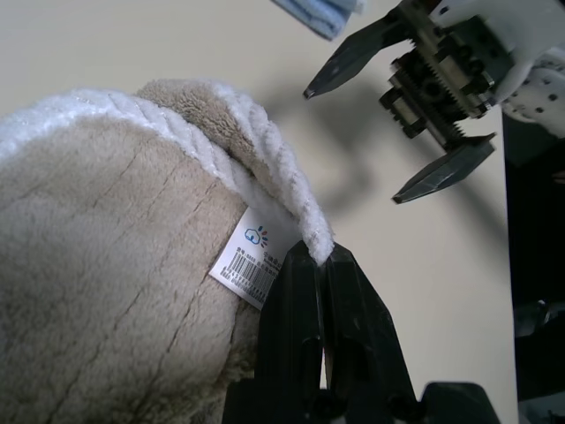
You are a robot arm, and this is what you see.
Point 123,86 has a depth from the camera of 21 cm.
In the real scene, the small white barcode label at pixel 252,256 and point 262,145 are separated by 4 cm, point to point.
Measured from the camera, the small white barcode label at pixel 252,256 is 12 cm away.
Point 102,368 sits 9 cm from the camera.
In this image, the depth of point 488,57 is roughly 19 cm.
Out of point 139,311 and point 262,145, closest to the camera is point 139,311.
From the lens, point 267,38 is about 31 cm away.
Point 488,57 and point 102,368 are 23 cm apart.
